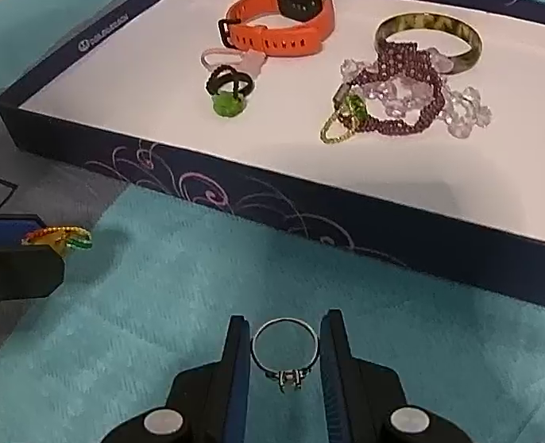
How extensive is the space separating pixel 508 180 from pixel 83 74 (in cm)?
24.1

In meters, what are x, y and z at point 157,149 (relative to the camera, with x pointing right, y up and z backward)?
(-0.044, 0.027, -0.181)

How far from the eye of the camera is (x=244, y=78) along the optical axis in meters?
0.247

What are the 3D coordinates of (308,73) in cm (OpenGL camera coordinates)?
(1.9, 7.9, -25.1)

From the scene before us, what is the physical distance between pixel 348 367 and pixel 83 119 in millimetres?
216

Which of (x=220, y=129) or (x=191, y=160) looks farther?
(x=220, y=129)

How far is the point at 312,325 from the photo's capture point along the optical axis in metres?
0.155

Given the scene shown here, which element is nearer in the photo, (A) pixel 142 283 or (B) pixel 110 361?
(B) pixel 110 361

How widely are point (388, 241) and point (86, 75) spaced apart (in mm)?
212

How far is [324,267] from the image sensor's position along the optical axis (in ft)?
0.558

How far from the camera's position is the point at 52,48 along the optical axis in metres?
0.332

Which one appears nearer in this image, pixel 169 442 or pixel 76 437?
pixel 169 442

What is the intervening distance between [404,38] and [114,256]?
0.667ft

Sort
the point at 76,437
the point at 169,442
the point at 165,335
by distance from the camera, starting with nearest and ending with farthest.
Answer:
the point at 169,442
the point at 76,437
the point at 165,335

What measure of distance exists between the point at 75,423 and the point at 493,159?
0.192 meters

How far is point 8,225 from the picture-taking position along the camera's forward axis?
150 millimetres

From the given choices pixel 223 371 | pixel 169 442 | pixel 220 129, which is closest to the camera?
pixel 169 442

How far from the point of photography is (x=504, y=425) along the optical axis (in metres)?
0.122

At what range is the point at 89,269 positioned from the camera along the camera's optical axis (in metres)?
0.184

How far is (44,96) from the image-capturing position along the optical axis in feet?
0.829

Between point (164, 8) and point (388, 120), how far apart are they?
0.199 meters

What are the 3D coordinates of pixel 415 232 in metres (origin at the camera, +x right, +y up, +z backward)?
(0.045, -0.003, -0.147)

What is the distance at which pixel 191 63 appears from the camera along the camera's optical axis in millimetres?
275
